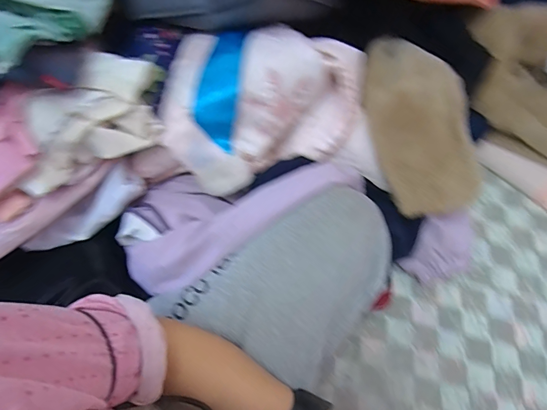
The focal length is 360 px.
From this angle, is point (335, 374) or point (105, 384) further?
point (335, 374)

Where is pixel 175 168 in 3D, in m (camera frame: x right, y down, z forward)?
(-0.137, -0.051, 0.504)

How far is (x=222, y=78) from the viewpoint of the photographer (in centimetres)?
45.6

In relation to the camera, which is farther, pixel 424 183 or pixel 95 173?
pixel 424 183

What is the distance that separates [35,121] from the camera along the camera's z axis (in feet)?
1.224

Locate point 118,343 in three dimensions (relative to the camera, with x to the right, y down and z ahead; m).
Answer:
(-0.117, 0.105, 0.273)

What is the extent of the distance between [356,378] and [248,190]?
315 mm

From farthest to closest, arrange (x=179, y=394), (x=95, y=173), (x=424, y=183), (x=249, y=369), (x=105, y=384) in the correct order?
1. (x=424, y=183)
2. (x=95, y=173)
3. (x=249, y=369)
4. (x=179, y=394)
5. (x=105, y=384)

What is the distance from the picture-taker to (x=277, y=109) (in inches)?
19.03

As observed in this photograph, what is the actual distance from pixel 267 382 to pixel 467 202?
0.394 metres

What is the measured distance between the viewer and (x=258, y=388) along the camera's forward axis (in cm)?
36.0

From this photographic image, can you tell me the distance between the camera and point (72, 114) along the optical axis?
38.4 cm

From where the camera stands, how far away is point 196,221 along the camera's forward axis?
47.0 cm

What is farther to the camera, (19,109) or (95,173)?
(95,173)

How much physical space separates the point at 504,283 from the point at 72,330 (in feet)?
1.976

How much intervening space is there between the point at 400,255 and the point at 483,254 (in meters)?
0.152

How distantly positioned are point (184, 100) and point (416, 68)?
33.1 centimetres

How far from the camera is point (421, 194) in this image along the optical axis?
499mm

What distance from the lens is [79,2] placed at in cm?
40.7

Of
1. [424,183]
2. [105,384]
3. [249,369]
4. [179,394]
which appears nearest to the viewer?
[105,384]

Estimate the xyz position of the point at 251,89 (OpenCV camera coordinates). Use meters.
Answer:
(-0.028, -0.146, 0.458)

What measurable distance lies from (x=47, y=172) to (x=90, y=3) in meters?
0.199

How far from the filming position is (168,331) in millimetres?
345
